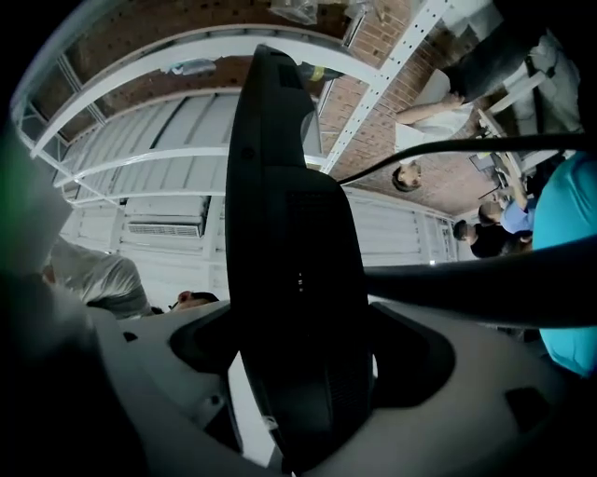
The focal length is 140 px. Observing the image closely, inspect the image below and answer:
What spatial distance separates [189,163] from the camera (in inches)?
36.01

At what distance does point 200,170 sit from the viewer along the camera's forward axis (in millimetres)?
922

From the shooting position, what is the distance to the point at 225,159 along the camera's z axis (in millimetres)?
991

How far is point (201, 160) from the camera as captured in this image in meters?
0.94

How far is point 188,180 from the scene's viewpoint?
889 millimetres

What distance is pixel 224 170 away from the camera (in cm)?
96.7
